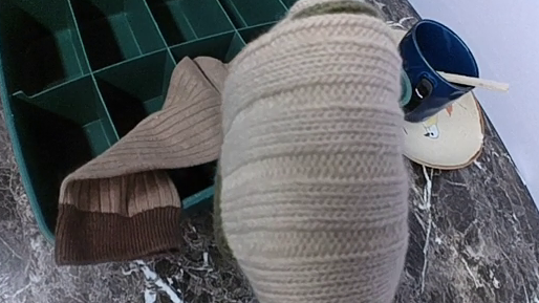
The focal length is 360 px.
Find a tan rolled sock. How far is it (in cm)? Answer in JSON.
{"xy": [314, 200], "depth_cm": 6.1}
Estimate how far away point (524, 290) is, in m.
0.412
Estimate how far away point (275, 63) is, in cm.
6.4
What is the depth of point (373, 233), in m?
0.064
